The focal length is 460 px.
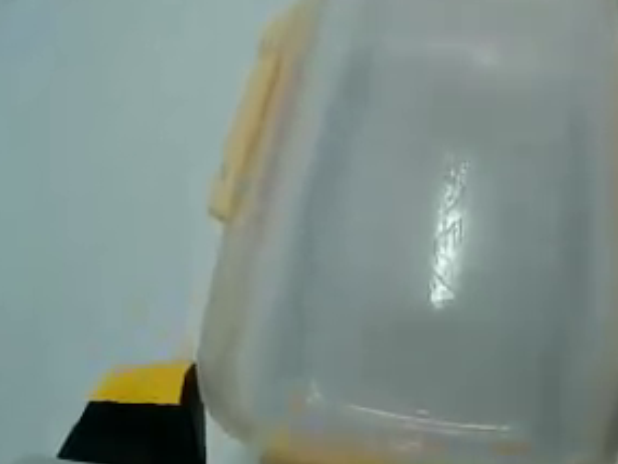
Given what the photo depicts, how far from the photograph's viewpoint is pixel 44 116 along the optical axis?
0.260 m

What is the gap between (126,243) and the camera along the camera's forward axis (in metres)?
0.215

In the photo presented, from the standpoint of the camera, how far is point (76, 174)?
237 mm

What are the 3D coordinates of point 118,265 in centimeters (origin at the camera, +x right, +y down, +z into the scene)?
(-9.5, 1.9, 21.3)

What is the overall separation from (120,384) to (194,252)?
4.30 inches

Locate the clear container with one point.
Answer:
[439, 220]

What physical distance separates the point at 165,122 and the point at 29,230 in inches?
4.45

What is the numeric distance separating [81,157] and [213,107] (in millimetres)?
90

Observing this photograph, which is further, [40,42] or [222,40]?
[40,42]

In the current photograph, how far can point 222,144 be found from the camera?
212mm

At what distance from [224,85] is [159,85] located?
0.043 m

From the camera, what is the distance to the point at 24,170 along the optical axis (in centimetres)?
25.4

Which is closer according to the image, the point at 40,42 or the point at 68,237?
the point at 68,237

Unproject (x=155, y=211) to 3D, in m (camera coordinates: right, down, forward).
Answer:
(-0.075, -0.008, 0.214)

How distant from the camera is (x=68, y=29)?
0.278m

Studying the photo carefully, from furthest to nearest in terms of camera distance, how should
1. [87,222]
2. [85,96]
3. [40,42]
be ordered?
[40,42] → [85,96] → [87,222]

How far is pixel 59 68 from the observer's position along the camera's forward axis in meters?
0.268

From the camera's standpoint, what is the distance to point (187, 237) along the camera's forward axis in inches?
8.08
